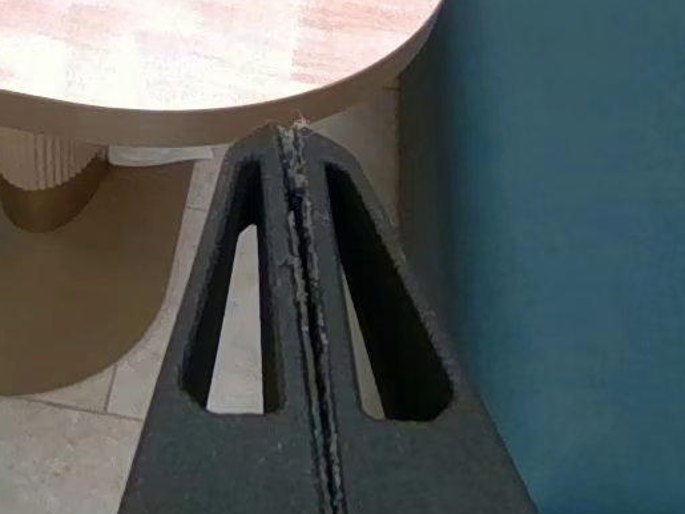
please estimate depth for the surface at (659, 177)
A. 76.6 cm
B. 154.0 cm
A
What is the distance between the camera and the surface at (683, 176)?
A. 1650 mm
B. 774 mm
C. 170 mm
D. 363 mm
B
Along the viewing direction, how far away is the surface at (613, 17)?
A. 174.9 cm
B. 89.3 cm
B
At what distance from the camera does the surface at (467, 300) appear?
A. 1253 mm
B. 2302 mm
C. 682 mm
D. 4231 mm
C
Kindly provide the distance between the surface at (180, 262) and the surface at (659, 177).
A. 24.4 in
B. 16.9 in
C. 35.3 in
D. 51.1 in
A
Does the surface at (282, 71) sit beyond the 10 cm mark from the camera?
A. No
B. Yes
B
